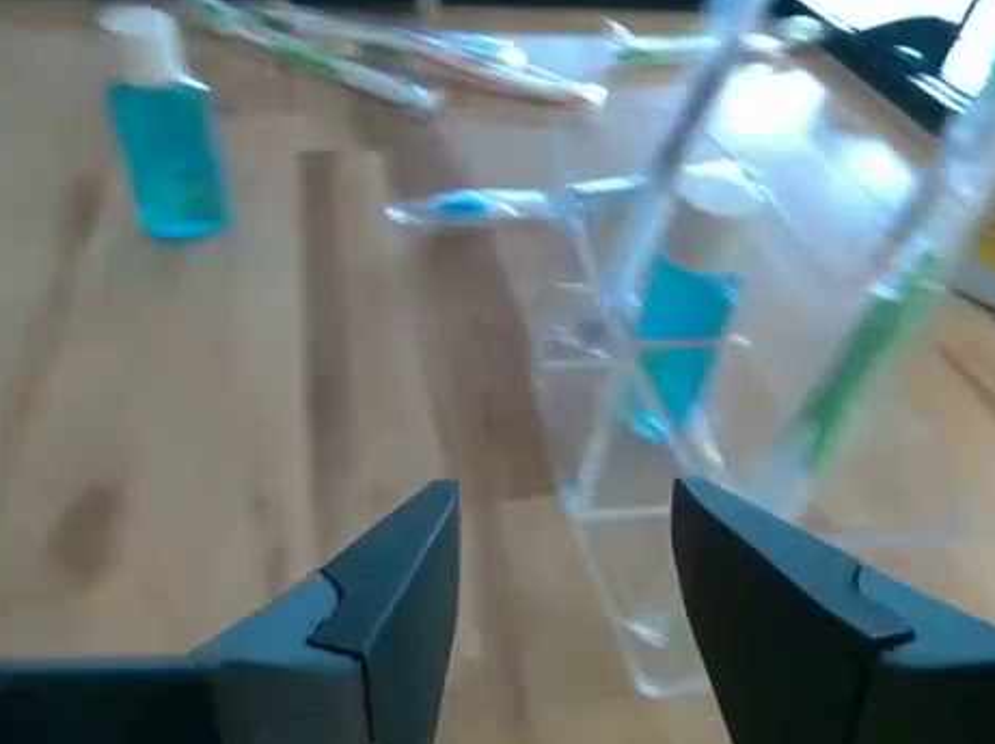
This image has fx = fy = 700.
Compute the displacement from the fingertips to the white cap at pixel (143, 29) in the end-effector frame. Give it in centimeters. Format: JSON Count left and down and forward as positive.
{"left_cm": 13.7, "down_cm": -8.6, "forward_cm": 17.0}
Left or right: which way must the jaws travel to line up with the small blue bottle at pixel (158, 95)? Format: JSON
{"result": "left"}
what's the forward distance to the small blue bottle at pixel (158, 95) from the fingertips along the gripper's axis
Give it in centimeters. Format: JSON
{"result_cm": 17.6}
What vertical jog, in the gripper's own frame, puts the fingertips in line with the small blue bottle at pixel (158, 95), in centimeters? Format: JSON Count down as positive.
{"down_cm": -6.5}
